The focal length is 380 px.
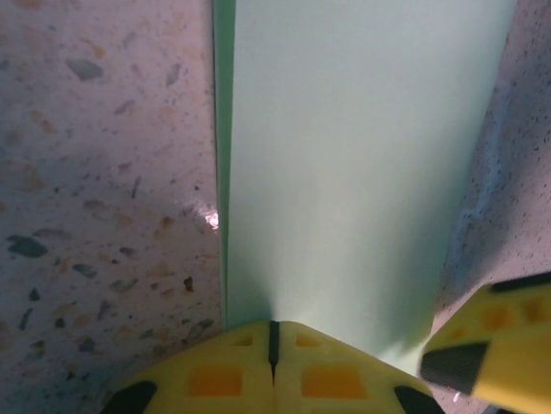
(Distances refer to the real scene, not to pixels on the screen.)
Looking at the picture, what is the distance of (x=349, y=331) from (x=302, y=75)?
82 millimetres

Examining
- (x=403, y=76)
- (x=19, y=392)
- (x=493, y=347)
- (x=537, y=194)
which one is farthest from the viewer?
(x=537, y=194)

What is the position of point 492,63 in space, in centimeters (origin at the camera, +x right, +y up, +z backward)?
(6.8, 4.5, -11.9)

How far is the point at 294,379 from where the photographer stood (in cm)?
6.4

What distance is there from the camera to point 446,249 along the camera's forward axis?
146mm

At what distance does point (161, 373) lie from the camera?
0.065m

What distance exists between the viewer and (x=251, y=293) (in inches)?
3.41

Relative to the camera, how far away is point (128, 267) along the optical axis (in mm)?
65

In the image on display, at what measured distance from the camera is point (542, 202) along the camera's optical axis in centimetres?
20.4

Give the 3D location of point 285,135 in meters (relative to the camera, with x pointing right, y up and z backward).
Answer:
(0.002, 0.014, -0.077)

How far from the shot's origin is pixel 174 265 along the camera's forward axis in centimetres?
7.1

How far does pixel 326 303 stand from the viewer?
0.351 ft

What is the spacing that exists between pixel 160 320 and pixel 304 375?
29 mm

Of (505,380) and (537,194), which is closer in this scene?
(505,380)

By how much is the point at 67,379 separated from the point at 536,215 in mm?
228

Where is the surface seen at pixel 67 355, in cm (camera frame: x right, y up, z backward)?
(-3.5, -2.5, -6.3)

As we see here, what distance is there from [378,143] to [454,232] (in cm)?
6.9

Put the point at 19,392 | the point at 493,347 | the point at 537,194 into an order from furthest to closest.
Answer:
the point at 537,194 > the point at 493,347 > the point at 19,392

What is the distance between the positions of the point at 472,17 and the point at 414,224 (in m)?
0.062

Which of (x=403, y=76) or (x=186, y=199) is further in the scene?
(x=403, y=76)

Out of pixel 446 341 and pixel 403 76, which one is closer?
pixel 403 76

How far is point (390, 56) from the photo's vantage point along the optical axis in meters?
0.088
